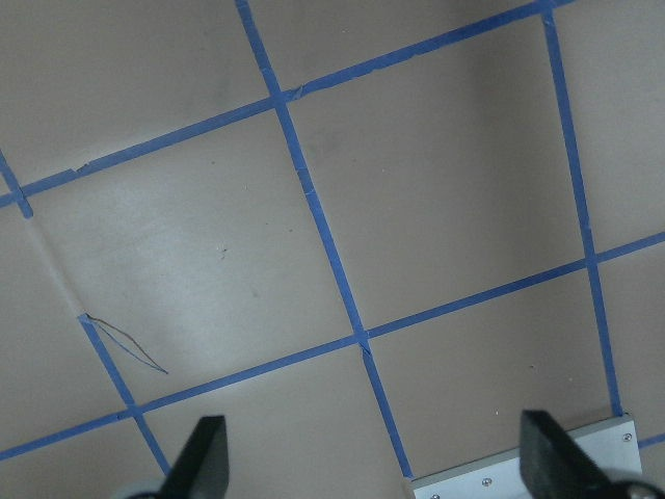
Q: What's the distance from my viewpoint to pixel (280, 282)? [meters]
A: Around 0.465 m
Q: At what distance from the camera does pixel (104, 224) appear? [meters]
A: Around 0.439 m
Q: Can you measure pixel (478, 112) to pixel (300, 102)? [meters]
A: Around 0.156 m
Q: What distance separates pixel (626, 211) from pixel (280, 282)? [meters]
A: Around 0.338 m
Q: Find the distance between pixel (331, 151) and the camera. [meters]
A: Around 0.430 m
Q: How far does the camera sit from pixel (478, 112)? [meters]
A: Around 0.426 m
